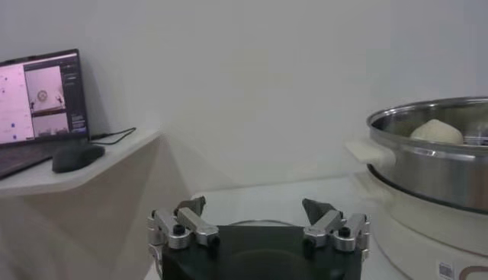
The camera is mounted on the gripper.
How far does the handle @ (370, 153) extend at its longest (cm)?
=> 7.6cm
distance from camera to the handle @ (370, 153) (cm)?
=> 34.4cm
